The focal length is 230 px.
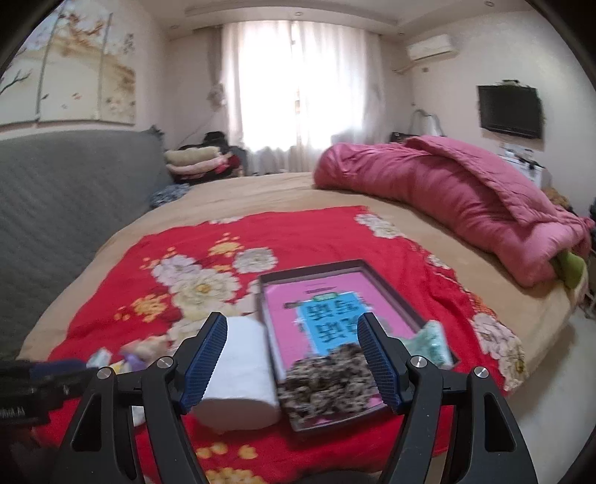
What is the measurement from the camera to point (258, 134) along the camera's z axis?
2544 millimetres

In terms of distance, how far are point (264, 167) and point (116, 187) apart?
209.2cm

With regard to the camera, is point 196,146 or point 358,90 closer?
point 196,146

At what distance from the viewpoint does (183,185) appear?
1.553 metres

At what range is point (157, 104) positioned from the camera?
1.810 meters

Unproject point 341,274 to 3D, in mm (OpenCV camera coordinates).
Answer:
(99, 41, 472)

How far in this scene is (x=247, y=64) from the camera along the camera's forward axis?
81.68 inches

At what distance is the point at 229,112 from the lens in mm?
2322

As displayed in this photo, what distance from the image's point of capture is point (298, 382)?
209 millimetres

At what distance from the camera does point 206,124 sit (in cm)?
241.7

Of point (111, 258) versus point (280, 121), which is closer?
point (111, 258)

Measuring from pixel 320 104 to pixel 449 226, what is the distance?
8.612 ft

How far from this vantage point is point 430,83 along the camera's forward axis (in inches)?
80.55

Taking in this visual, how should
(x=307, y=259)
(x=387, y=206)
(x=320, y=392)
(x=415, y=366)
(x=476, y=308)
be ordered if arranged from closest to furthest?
(x=415, y=366) < (x=320, y=392) < (x=476, y=308) < (x=307, y=259) < (x=387, y=206)

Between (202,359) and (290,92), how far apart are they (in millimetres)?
3081

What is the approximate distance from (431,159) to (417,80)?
2925mm

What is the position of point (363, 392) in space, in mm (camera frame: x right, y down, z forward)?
(73, 146, 206)
